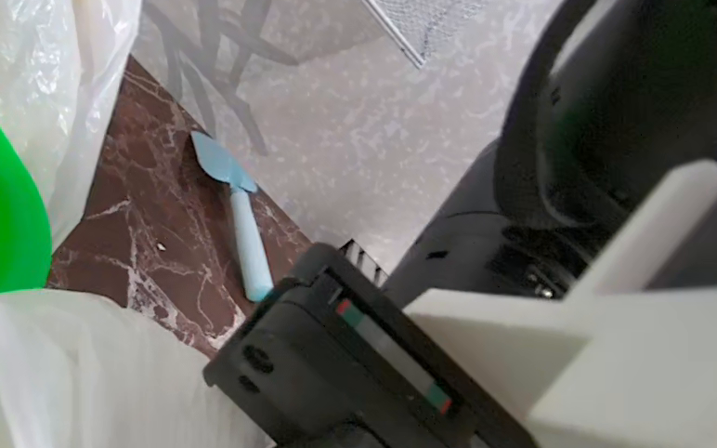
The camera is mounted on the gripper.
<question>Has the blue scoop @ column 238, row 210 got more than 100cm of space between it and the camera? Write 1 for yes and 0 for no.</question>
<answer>0</answer>
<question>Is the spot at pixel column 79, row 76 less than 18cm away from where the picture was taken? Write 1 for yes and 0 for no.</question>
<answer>0</answer>
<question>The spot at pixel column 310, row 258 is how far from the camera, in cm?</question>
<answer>Roughly 14.0cm from the viewpoint.</answer>
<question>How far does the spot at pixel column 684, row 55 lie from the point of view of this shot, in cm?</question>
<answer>The spot at pixel column 684, row 55 sits about 15.2cm away.</answer>
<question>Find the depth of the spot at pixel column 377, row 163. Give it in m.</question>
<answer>That's 0.770m.</answer>
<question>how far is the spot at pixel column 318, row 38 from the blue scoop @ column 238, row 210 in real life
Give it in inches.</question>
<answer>8.3in</answer>
